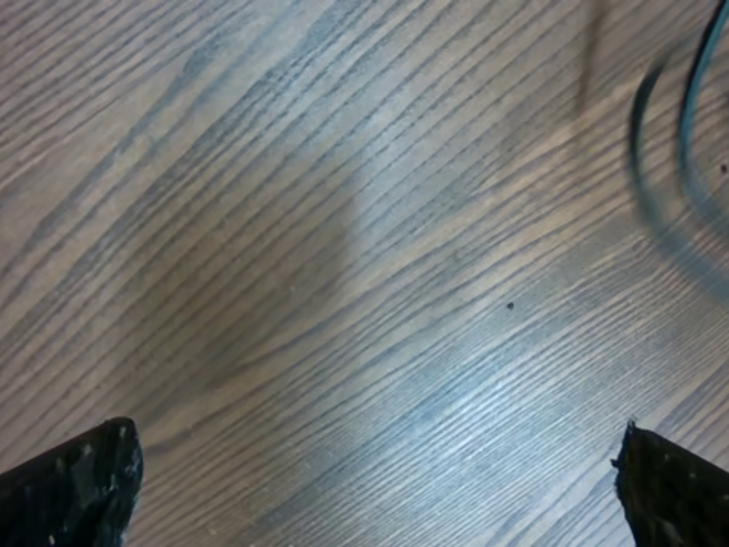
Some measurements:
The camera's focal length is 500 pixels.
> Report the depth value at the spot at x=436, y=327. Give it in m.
0.245
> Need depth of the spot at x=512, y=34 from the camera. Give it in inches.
8.7
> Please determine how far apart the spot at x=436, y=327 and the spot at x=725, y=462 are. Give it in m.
0.203
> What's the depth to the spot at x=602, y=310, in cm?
25.3
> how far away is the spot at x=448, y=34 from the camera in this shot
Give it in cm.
21.8
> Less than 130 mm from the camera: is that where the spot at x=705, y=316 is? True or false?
False
